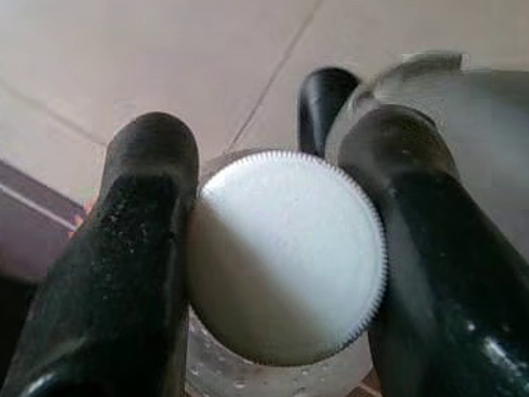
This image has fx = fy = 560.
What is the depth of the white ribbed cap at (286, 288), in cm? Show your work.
Real span ≈ 2.8 cm
Endpoints: (286, 151), (286, 364)
Span in the image = 364 - 151 = 213 px
Depth = focal length · real span / span in the image = 560 · 2.8 / 213 = 7.4 cm
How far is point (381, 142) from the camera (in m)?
0.089
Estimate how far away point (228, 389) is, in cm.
10.0
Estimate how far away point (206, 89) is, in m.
0.628
